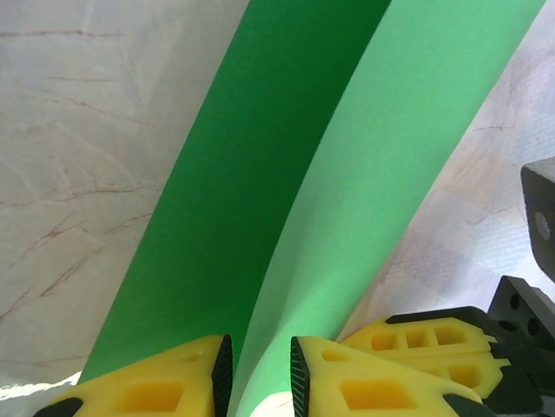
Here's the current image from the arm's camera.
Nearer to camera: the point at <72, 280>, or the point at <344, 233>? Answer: the point at <72, 280>
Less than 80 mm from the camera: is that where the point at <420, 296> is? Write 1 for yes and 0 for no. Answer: 0
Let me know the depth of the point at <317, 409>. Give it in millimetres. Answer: around 63 mm
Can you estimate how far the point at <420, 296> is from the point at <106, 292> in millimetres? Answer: around 162 mm
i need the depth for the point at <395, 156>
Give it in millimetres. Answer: around 119 mm
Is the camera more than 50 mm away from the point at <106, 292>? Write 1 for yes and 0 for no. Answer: 1
